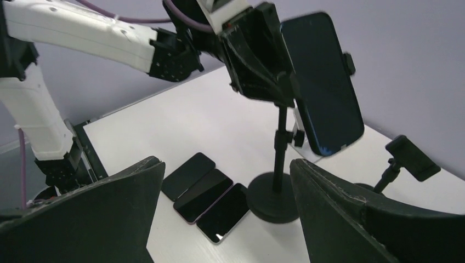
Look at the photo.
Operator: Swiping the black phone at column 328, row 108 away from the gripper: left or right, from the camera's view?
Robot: right
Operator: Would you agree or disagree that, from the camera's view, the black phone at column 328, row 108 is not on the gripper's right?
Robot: disagree
